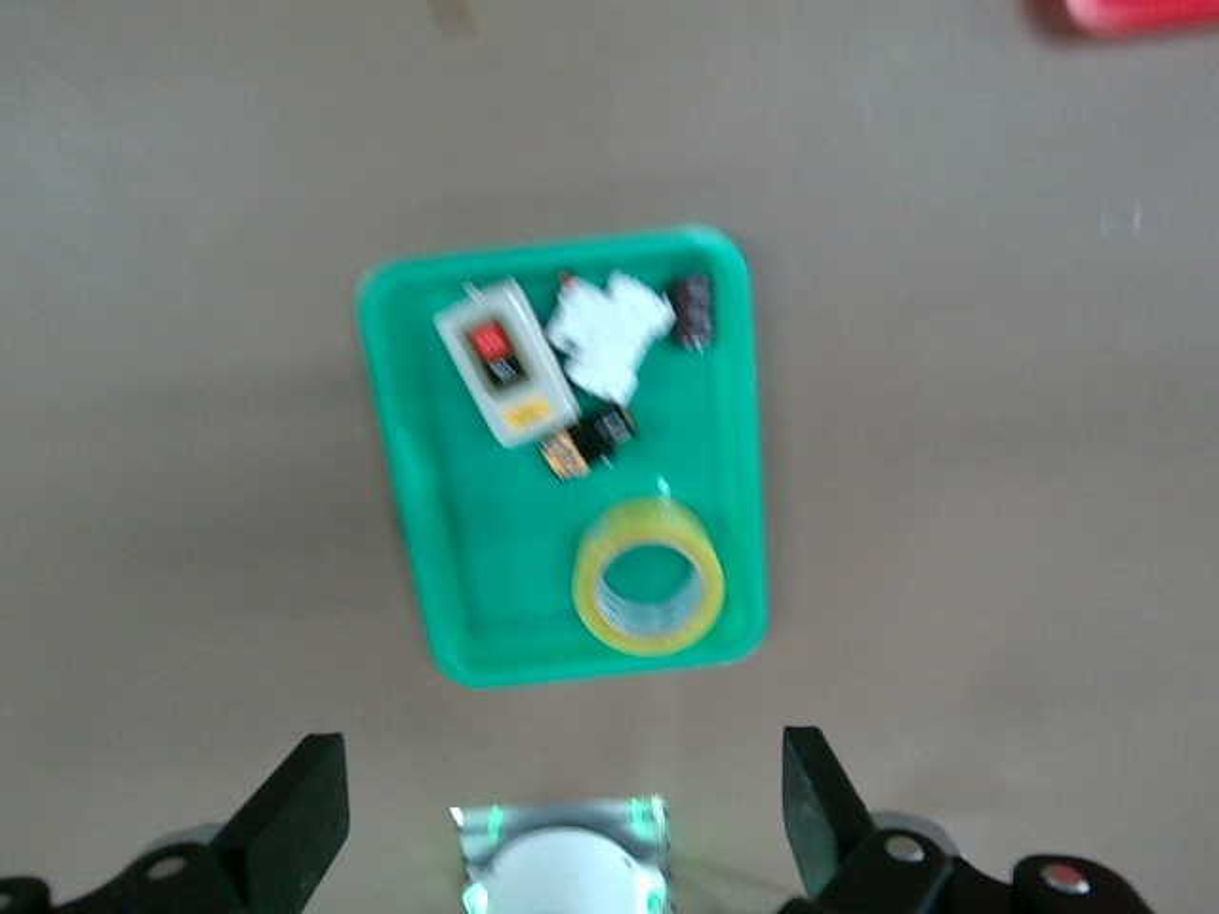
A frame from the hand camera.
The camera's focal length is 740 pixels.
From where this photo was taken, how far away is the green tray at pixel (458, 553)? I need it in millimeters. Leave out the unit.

579

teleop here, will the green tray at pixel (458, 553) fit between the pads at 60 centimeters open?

yes

